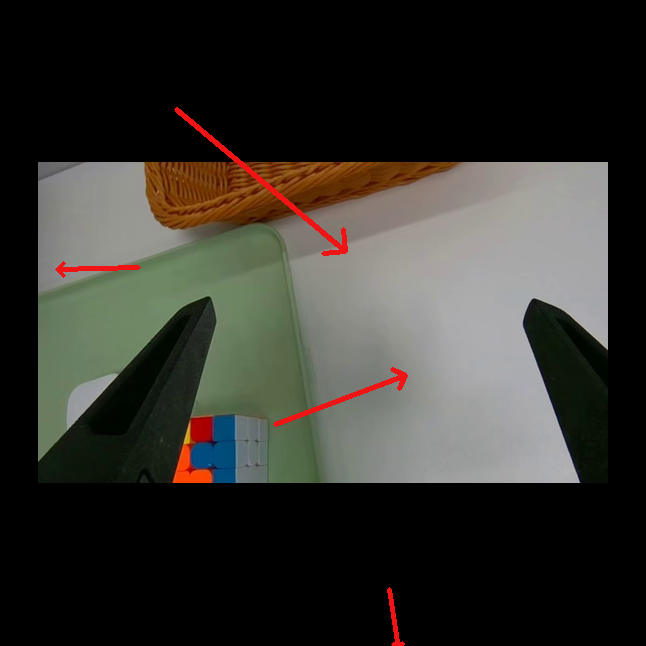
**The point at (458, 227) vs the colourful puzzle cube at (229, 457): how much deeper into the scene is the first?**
approximately 5.7 cm

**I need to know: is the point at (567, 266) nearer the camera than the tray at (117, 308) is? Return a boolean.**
true

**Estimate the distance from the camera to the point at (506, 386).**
approximately 29.7 cm

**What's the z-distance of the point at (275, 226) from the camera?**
approximately 39.3 cm

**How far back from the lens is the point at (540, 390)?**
approximately 29.0 cm

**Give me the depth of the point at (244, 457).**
approximately 29.3 cm

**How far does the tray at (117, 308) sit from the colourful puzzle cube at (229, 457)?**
approximately 22.6 cm

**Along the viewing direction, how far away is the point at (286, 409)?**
approximately 33.9 cm

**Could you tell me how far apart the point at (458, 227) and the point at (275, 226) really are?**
approximately 16.9 cm

